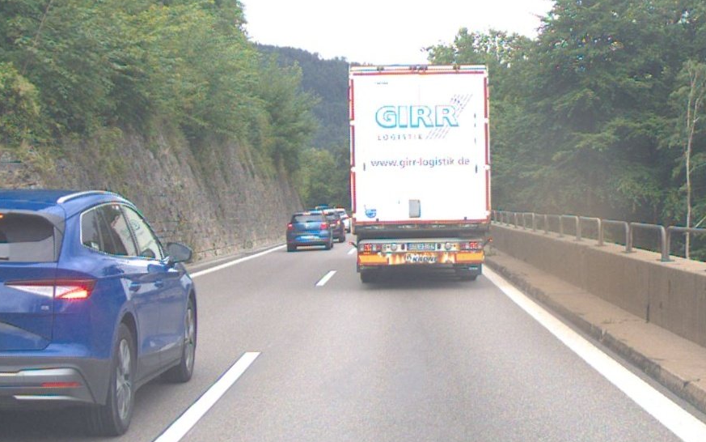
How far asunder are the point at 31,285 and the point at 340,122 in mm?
16363

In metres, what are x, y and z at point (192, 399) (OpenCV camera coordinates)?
(-1.28, 1.36, 10.56)

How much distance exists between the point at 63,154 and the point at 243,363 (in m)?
16.0

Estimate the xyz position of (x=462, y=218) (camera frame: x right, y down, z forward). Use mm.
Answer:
(1956, -37, 23128)

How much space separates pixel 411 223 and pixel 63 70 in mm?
8392

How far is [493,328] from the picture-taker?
16459 mm

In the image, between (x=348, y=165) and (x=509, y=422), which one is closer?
(x=509, y=422)

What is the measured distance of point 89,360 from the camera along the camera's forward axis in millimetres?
7750

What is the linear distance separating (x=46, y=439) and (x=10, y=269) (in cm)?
104

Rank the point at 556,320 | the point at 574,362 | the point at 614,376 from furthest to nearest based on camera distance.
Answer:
the point at 556,320
the point at 574,362
the point at 614,376

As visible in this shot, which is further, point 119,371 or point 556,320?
point 556,320

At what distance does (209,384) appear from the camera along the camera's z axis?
11.5m

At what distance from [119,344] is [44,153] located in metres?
18.8

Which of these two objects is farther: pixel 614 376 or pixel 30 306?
pixel 614 376

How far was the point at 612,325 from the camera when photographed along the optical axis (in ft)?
49.6

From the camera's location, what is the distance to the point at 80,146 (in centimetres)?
2973

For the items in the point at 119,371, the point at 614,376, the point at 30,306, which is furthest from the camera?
the point at 614,376

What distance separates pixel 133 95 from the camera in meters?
34.4

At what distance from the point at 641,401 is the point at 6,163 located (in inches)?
705

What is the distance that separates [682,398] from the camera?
10237mm

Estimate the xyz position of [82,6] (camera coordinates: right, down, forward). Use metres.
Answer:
(-5.55, -4.20, 27.12)

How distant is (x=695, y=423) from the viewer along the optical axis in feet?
29.8

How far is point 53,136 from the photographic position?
2813cm
